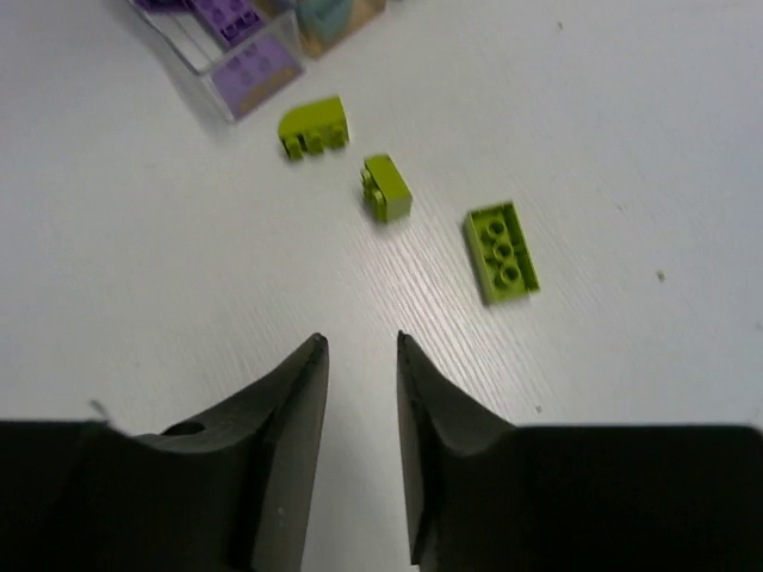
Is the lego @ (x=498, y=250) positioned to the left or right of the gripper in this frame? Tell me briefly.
Should be right.
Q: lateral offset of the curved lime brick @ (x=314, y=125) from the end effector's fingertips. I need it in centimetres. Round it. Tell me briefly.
Probably 4 cm to the left.
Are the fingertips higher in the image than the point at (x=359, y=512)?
Yes.
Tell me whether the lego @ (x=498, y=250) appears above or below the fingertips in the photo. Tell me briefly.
The lego @ (x=498, y=250) appears above the fingertips in the photo.
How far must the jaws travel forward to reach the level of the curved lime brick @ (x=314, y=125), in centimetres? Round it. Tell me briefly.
20 cm.
